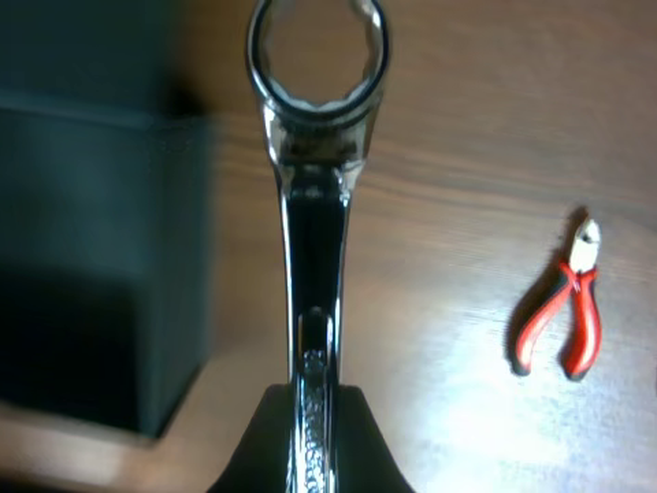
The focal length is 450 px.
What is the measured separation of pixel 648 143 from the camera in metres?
0.25

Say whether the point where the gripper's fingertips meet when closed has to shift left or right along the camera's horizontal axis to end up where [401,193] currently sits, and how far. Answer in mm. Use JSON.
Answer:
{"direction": "right", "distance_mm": 47}

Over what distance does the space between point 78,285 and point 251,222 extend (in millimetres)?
138

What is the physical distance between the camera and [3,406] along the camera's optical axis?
10.22 inches

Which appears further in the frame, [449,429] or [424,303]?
[449,429]

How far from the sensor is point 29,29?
0.19 meters

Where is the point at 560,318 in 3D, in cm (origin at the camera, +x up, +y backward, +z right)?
(-4.6, -29.0, 14.9)

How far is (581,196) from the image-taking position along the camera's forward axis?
0.853 feet

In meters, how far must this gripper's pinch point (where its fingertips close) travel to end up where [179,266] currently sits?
0.18

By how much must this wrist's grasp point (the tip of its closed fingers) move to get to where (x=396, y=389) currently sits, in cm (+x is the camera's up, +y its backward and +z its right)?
(-6.8, -22.6, 5.2)

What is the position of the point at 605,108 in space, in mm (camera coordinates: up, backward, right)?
(74, -242, 149)

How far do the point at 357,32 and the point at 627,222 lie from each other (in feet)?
0.62

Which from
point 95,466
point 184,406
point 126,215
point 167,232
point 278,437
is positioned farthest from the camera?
point 95,466

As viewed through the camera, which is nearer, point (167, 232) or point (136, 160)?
point (167, 232)

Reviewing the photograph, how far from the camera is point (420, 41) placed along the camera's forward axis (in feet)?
0.78

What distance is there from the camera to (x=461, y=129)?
0.826 ft

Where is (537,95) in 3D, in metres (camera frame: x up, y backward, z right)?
(0.082, -0.242, 0.113)

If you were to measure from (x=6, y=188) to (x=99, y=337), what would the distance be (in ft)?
0.40

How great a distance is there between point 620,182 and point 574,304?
0.08 m

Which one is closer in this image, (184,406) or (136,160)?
(136,160)

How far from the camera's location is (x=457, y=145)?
0.26m

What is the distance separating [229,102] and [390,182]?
0.347 ft

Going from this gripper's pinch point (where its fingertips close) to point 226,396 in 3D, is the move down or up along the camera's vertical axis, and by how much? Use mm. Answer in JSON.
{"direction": "down", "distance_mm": 80}

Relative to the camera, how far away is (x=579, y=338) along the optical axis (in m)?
0.29

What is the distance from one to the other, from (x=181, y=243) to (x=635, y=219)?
0.26 meters

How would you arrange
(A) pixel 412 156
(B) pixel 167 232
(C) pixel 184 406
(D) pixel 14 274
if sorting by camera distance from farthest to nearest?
1. (C) pixel 184 406
2. (D) pixel 14 274
3. (A) pixel 412 156
4. (B) pixel 167 232

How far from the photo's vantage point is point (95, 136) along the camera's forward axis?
0.880 feet
